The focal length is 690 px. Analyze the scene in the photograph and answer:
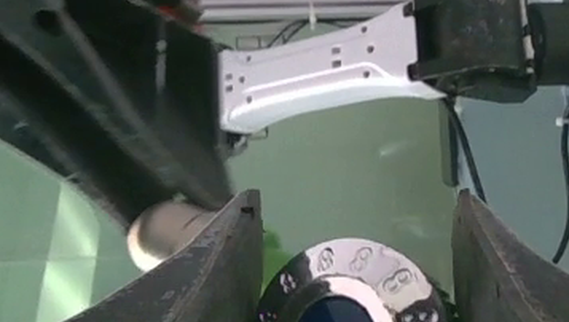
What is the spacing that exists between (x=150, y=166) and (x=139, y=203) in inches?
0.54

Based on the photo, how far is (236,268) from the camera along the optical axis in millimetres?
102

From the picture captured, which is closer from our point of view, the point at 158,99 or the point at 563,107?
the point at 158,99

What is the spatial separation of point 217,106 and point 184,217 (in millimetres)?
51

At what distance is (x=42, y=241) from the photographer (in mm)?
1816

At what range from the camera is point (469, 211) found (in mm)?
125

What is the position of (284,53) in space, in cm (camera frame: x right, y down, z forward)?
(0.1, -8.5, 54.1)

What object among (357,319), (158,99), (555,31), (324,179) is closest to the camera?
(357,319)

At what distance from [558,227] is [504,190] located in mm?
160

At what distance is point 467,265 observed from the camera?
3.96 inches

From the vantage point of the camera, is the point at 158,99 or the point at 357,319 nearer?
the point at 357,319

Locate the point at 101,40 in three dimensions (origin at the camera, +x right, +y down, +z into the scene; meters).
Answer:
(-0.061, -0.041, 0.239)

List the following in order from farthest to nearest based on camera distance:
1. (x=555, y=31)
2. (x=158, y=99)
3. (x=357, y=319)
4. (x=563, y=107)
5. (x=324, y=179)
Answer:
(x=324, y=179)
(x=563, y=107)
(x=555, y=31)
(x=158, y=99)
(x=357, y=319)

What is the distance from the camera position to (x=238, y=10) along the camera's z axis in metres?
0.87

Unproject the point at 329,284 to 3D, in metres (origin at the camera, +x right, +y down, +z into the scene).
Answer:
(0.008, 0.022, 0.125)

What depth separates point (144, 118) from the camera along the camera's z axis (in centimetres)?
21.9

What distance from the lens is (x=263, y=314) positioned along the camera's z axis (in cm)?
11.6

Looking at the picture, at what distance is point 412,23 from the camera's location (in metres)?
0.48

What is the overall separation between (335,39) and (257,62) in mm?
72

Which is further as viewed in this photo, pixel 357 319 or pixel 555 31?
pixel 555 31

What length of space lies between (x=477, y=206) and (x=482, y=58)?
0.34 metres

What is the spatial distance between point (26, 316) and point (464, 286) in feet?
7.27

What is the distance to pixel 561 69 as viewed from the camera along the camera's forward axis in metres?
0.47
